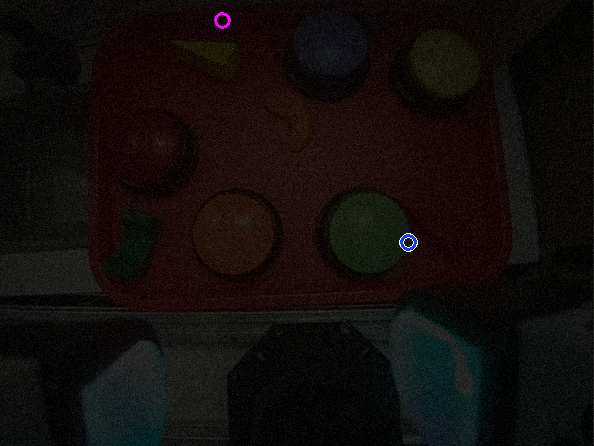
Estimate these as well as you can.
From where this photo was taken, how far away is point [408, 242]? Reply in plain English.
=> Along the camera's viewing axis, point [408, 242] is 296 millimeters out.
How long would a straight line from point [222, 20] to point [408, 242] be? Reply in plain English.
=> Going straight from point [222, 20] to point [408, 242] covers 293 millimeters.
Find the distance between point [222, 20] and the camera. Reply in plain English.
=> Point [222, 20] lies at roughly 305 millimeters from the camera.
